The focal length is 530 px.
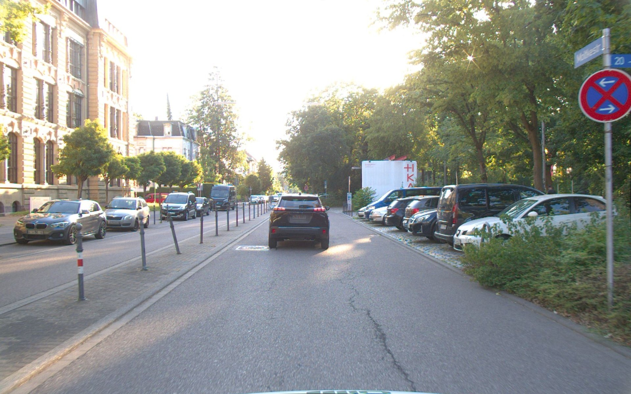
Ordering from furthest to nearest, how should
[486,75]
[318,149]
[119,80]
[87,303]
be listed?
[318,149] > [119,80] > [486,75] > [87,303]

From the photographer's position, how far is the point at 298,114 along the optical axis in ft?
230

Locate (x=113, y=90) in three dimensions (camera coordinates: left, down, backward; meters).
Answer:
(22.00, -10.50, -56.35)

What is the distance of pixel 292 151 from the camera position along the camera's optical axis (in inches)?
2718

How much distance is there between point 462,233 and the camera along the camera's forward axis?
12706mm

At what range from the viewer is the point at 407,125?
52.2m

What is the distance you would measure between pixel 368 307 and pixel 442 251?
304 inches

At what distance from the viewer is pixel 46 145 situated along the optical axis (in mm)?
42764

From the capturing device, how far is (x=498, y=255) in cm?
925

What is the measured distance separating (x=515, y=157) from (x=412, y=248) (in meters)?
34.5

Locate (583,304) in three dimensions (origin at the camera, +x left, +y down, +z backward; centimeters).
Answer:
(-339, 136, -684)

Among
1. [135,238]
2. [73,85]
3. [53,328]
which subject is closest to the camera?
[53,328]

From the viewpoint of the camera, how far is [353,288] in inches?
351

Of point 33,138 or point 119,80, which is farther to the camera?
point 119,80

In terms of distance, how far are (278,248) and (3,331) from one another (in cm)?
960

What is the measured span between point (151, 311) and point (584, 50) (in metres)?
6.54

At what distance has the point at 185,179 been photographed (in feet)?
202

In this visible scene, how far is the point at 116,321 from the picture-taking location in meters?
6.36

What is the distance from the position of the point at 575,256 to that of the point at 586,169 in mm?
24856

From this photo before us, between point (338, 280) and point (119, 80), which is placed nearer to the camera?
point (338, 280)

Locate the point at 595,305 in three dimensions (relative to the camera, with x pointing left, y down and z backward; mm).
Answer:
(-3422, 1321, -6603)

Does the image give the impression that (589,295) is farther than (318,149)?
No

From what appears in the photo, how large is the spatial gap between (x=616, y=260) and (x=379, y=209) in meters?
20.9
